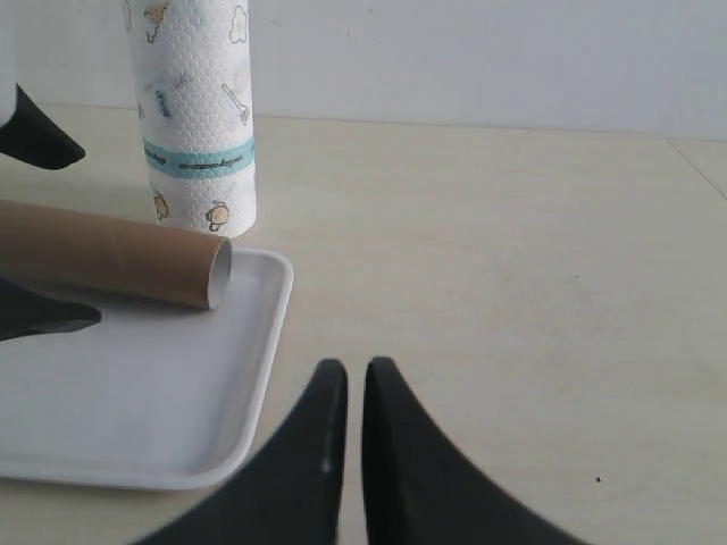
As the camera sees it, are both 'the gripper isn't right of the brown cardboard tube' and 'the brown cardboard tube isn't left of the gripper' true?
=> no
Looking from the camera, on which side of the printed paper towel roll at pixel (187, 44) would you fail to find the brown cardboard tube, left or right?
=> right
Coming at the printed paper towel roll from the side nearest the gripper: is that from the right or left in the image?
=> right
